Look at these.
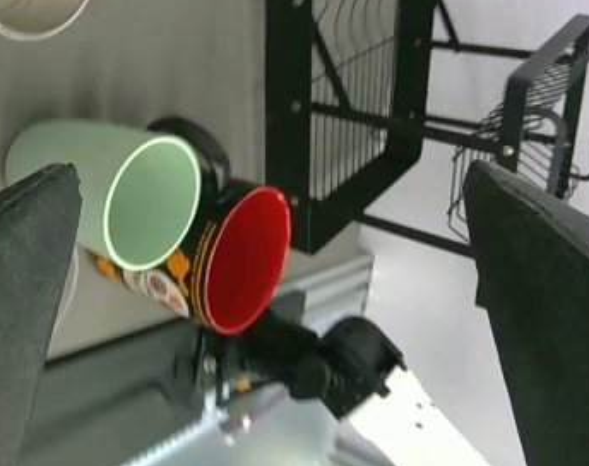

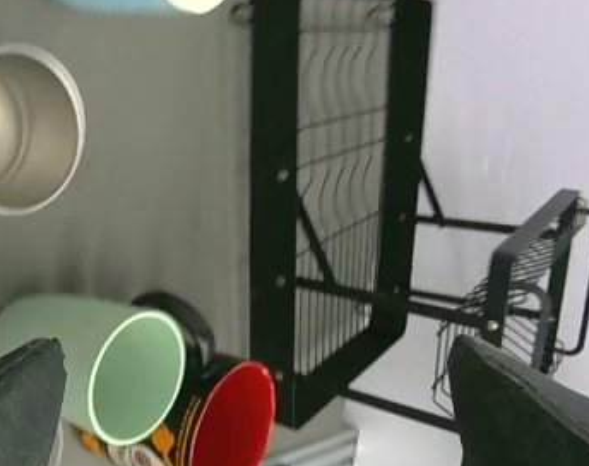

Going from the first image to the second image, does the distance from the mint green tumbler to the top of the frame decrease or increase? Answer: increase
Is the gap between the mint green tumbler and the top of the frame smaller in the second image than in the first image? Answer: no
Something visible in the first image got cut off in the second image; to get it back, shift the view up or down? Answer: down
